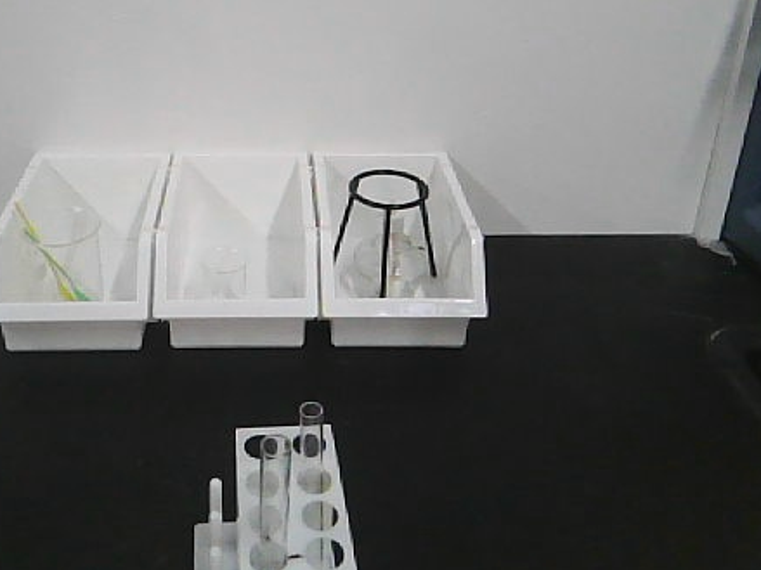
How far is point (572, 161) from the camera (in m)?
0.995
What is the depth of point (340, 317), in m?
0.801
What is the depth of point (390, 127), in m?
0.969
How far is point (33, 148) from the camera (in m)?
0.971
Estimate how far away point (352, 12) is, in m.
0.913
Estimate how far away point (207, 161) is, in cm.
97.4
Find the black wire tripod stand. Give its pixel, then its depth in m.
(389, 187), 0.983 m
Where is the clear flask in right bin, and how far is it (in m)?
(387, 262), 0.896 m
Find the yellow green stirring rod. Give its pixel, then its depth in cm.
(68, 283), 90.6 cm
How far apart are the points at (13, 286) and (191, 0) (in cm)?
34.5
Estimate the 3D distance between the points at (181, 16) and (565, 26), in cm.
41.7
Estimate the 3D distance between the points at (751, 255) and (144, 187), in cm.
69.1
